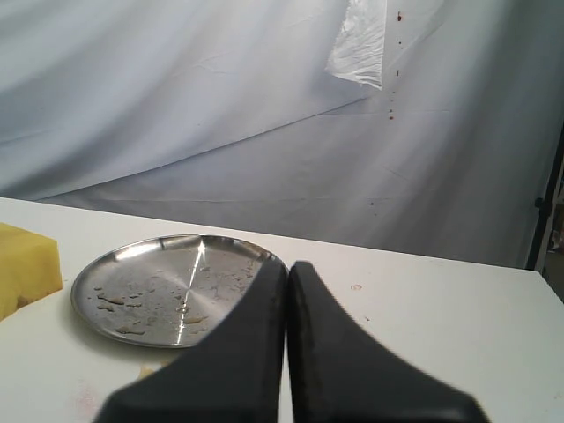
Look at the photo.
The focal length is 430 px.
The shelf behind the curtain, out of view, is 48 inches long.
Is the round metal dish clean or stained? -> Stained, with brownish marks
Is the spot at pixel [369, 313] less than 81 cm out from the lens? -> Yes.
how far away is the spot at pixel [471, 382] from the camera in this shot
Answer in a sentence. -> The camera sees the spot at pixel [471, 382] at a depth of 41.1 cm.
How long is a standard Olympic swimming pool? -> 50 metres
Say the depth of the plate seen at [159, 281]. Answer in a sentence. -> Measured from the camera, the plate seen at [159, 281] is 51.3 cm away.
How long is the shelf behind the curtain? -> The shelf is 48 inches long.
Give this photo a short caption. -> Round metal tray on a white table
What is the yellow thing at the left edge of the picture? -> A yellow sponge-like block
